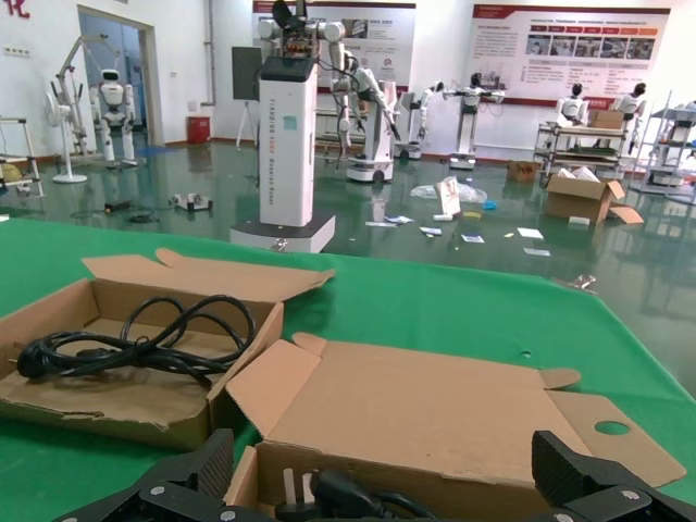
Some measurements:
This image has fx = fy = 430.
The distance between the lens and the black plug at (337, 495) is 0.26 metres.
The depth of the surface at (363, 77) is 4.65 metres.
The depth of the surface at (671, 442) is 0.39 metres.
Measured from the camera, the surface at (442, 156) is 6.63 metres away.
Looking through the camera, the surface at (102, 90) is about 5.28 metres away.
